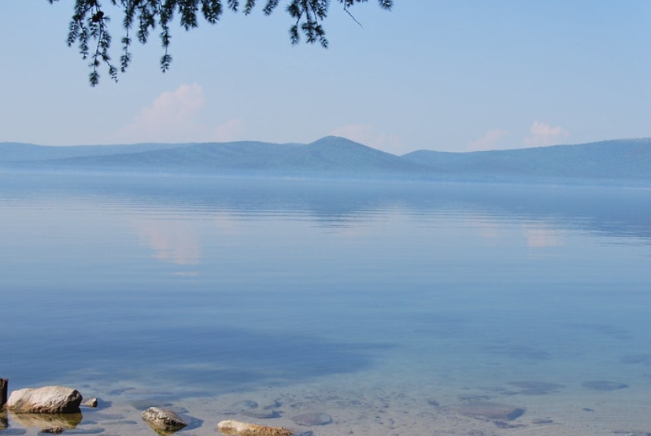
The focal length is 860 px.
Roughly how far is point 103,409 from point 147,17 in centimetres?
935

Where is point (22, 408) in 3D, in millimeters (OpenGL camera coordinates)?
(-5643, -3552, -16146)

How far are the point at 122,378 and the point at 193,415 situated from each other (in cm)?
348

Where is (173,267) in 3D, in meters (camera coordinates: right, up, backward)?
(-6.59, -2.15, -37.56)

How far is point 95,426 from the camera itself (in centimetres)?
1519

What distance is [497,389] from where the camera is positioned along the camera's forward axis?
18.6 m

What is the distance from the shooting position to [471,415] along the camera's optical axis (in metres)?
16.5

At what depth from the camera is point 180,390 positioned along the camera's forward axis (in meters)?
17.9

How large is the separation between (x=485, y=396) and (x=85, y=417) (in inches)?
319

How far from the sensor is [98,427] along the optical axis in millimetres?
15145

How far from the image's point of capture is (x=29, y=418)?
15.8m

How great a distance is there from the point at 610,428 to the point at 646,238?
1829 inches

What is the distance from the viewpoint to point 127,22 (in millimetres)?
9426

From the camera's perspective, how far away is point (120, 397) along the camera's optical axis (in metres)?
17.4

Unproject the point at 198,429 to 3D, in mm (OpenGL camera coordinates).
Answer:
(-2255, -3769, -15247)

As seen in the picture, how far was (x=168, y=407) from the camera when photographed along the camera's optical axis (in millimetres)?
16646

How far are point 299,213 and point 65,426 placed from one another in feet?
209
